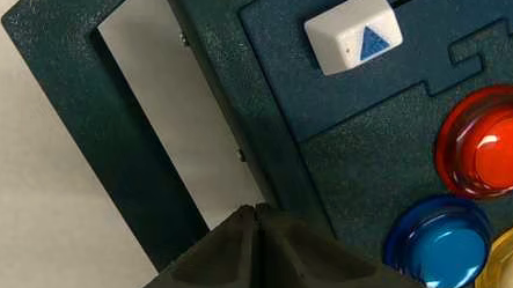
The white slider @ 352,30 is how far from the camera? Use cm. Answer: 10.7cm or so.
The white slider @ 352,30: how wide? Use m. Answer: Approximately 0.019m.
